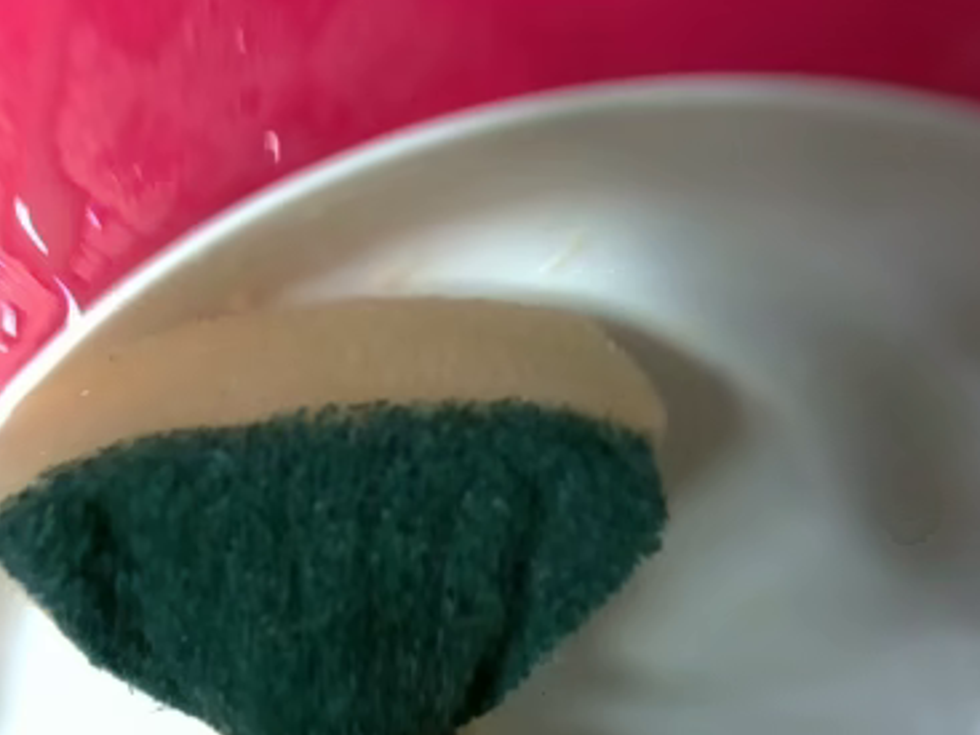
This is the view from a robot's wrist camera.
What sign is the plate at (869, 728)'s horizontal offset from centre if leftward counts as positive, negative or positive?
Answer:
negative
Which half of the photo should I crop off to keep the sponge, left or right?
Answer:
right
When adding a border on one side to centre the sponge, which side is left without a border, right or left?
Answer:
right
